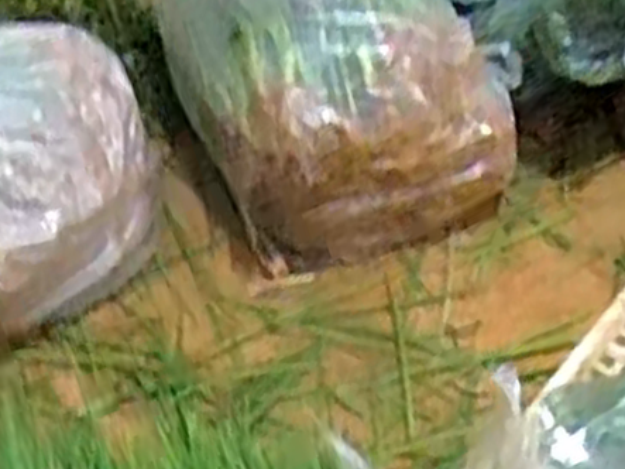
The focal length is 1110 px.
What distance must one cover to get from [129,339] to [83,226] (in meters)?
0.123

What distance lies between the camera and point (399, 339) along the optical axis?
43.42 inches

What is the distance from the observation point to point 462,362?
108.0 centimetres

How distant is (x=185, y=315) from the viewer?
1.122 m

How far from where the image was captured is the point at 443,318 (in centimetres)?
112.9

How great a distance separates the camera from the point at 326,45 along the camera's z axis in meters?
1.109

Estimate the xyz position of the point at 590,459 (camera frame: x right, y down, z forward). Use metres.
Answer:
(0.145, 0.118, 0.571)

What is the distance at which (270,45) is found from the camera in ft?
3.614

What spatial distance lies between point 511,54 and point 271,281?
1.223 ft

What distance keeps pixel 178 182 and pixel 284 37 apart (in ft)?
0.791

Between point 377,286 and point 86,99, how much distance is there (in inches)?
13.75

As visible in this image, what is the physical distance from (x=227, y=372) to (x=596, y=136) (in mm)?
569

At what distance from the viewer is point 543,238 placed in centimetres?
121.7

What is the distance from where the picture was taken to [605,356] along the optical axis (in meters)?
0.872

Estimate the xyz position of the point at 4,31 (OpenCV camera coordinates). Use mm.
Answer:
(-299, -195, 1096)

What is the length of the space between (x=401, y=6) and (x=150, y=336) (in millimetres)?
428

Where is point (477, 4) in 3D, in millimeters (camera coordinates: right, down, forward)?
(195, -269, 1349)

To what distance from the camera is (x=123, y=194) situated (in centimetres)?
108.3
